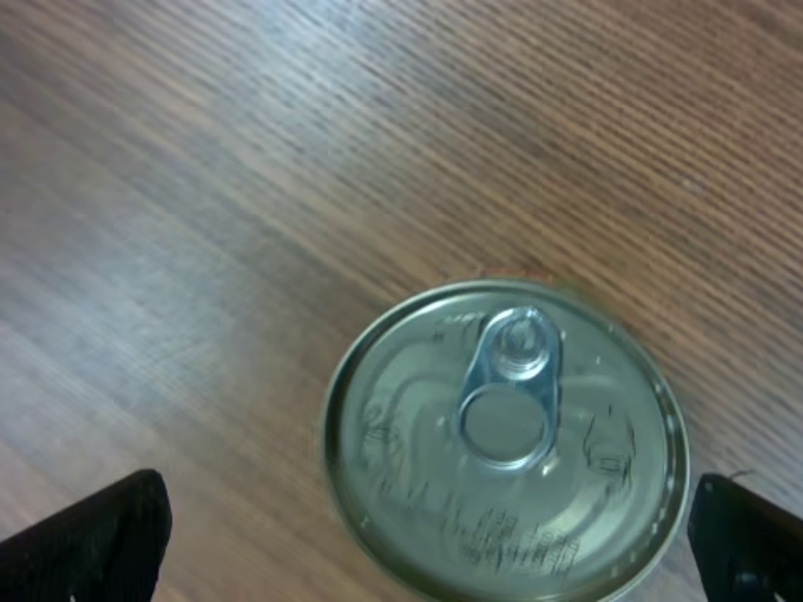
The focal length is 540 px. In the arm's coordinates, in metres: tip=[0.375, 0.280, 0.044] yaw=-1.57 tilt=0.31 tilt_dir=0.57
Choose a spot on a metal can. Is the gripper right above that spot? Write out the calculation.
Metal can: pixel (447, 375)
Going straight down, the gripper lands at: (464, 398)
Gap right in the image ≈ -0.002 m
Gap up in the image ≈ 0.012 m
Image right, in the arm's axes = (cos(yaw), sin(yaw)) = (cos(-1.57), sin(-1.57)) = (0.001, -1.000)
Image up, in the arm's axes = (-sin(yaw), cos(yaw)) = (1.000, 0.001)
Move = gap right * image right + gap up * image up = -0.002 * (0.001, -1.000) + 0.012 * (1.000, 0.001) = (0.012, 0.002) m
Target = tip + move = (0.375, 0.280) + (0.012, 0.002) = (0.387, 0.282) m
Length of the move = sqrt(0.012^2 + 0.002^2) = 0.012 m
Lined up (within 0.02 m)? 0.012 < 0.02, so yes
